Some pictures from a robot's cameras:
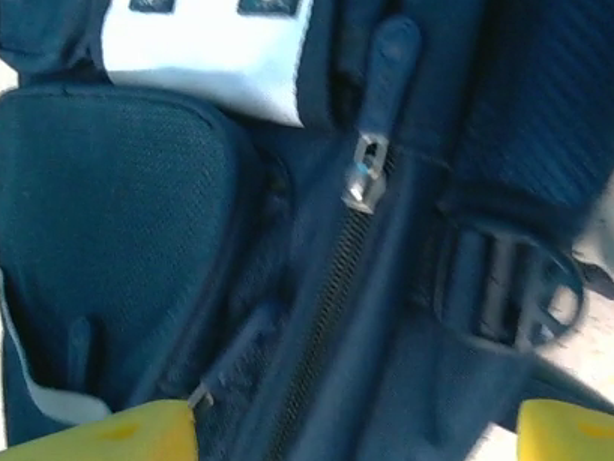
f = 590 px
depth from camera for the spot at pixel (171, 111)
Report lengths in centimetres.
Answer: Around 19.2 centimeters.
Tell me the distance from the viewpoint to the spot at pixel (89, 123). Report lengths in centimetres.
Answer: Around 22.8 centimeters.
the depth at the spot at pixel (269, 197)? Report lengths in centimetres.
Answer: Somewhere near 17.8 centimeters.
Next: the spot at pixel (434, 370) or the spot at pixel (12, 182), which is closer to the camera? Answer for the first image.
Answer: The spot at pixel (434, 370) is in front.
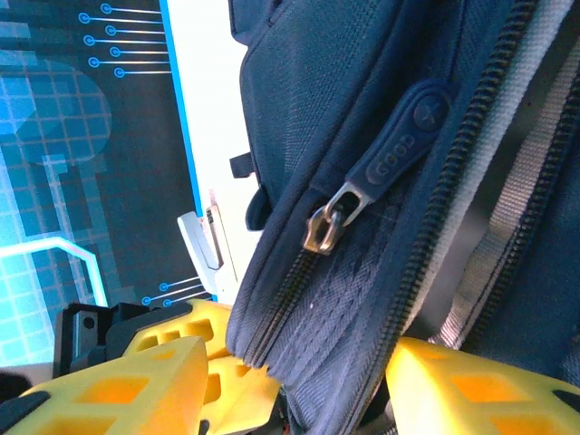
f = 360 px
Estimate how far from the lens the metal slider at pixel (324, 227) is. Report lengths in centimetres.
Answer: 9.5 centimeters or so.
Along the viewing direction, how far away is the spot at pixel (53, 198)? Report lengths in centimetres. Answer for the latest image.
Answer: The depth is 62.3 centimeters.
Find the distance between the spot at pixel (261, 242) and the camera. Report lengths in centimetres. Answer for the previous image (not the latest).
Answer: That's 17.8 centimeters.
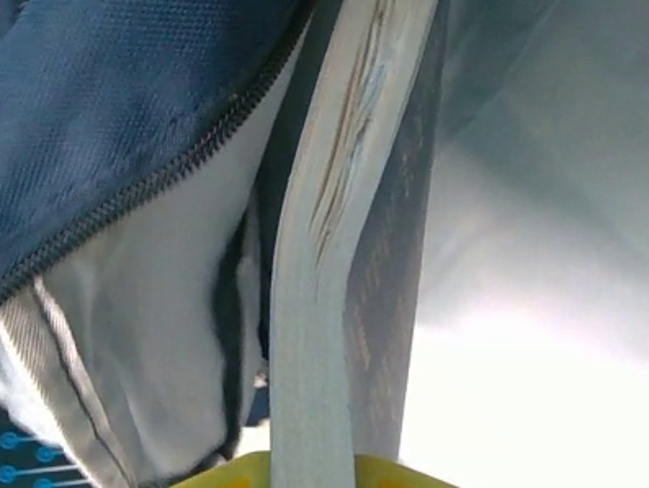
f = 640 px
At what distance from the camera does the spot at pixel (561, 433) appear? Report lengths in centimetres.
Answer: Close to 28.5 centimeters.
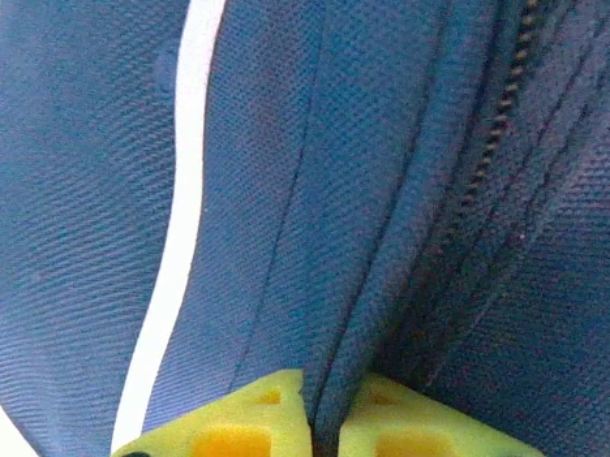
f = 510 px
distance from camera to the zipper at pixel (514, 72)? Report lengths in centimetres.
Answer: That's 6.7 centimeters.
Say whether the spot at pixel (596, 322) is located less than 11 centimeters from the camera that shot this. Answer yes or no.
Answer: yes
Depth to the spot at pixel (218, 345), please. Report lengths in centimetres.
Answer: Roughly 12.4 centimeters from the viewpoint.
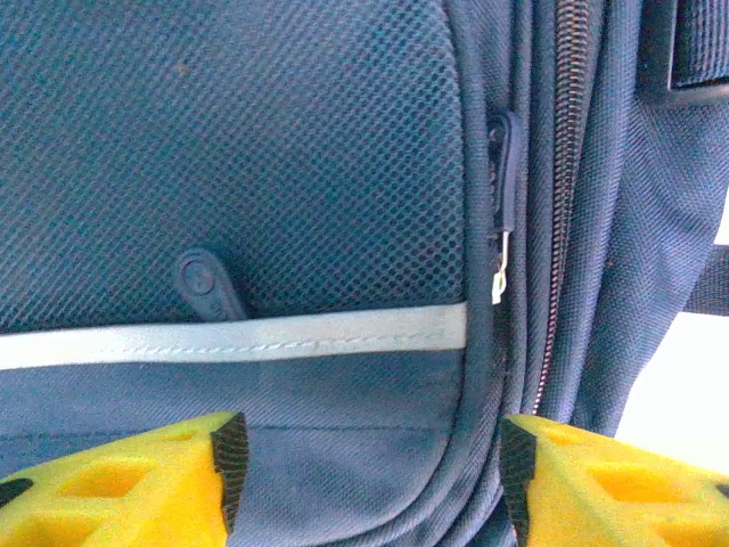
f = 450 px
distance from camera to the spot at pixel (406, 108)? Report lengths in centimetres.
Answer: Its depth is about 8.9 centimeters.
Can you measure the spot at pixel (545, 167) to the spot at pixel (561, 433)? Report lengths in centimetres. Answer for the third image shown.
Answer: About 11.7 centimeters, straight-line.
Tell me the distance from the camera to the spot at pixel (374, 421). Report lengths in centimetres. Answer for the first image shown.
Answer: Its depth is about 16.5 centimeters.
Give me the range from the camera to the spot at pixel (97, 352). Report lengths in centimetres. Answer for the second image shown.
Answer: 14.9 centimeters or so.
